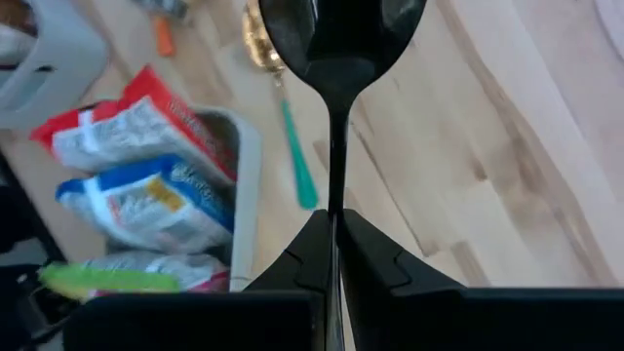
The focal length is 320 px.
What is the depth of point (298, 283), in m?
0.062
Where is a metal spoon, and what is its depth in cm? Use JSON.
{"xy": [260, 49], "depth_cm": 29.4}
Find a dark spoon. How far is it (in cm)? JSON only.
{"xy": [341, 39], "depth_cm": 9.0}
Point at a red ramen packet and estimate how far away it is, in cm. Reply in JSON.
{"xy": [135, 128], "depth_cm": 22.7}
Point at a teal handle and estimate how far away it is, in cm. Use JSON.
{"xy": [306, 189], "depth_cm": 32.1}
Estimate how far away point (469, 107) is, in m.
0.295
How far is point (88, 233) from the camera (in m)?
0.360
